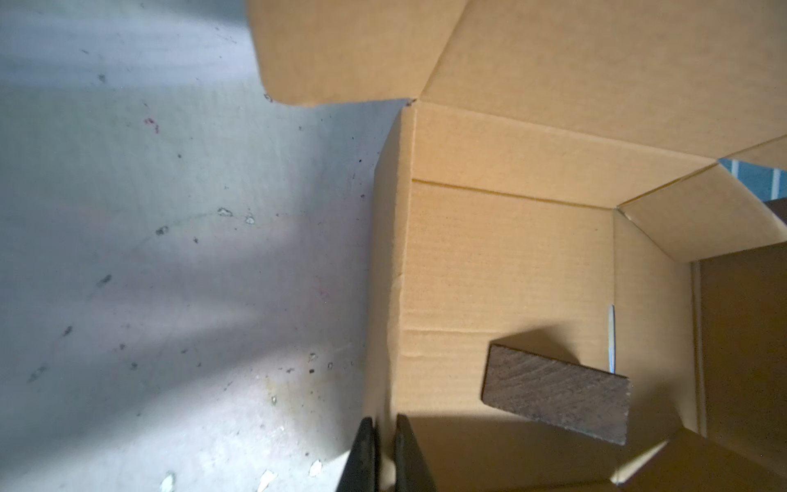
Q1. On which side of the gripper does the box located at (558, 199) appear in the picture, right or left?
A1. Right.

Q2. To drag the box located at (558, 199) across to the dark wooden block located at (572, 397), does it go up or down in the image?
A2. Down.

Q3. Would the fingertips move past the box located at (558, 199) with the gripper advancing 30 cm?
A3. Yes.

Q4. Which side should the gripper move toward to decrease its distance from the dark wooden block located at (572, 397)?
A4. Right.

